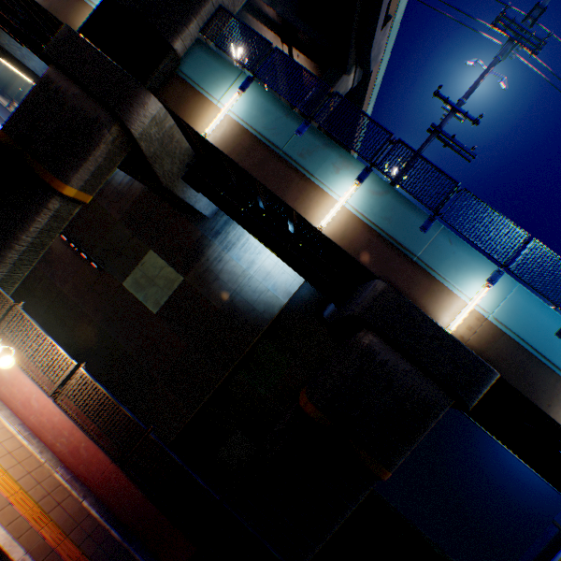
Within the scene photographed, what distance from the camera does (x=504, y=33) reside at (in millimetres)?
9765

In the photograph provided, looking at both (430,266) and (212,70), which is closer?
(430,266)

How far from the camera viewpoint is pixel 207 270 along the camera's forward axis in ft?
63.2

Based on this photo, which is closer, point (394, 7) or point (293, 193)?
point (293, 193)

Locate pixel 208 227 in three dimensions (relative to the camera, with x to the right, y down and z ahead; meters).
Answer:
(-4.59, -3.43, 19.35)

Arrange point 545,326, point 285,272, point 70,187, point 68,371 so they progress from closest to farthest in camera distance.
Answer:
point 68,371 → point 545,326 → point 70,187 → point 285,272

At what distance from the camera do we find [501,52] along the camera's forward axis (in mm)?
9839

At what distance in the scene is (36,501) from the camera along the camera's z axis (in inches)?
271

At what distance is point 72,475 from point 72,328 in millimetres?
15032

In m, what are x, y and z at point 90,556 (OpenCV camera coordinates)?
(-4.20, 6.11, 6.72)

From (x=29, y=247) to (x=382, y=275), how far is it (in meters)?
12.3

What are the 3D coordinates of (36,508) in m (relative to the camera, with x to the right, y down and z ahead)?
(-5.43, 5.08, 6.79)

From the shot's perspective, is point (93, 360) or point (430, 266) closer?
point (430, 266)

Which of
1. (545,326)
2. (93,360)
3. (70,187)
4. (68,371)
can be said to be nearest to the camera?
(68,371)

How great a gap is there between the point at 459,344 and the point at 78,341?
72.1ft

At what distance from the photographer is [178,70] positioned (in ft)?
34.4

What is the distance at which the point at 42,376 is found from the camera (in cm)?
846

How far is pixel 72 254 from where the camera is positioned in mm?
20337

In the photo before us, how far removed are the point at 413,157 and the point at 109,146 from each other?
410 inches

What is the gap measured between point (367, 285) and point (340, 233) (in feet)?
6.71

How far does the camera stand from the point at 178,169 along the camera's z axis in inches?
525

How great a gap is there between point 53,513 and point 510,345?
503 inches

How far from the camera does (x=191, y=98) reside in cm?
1040
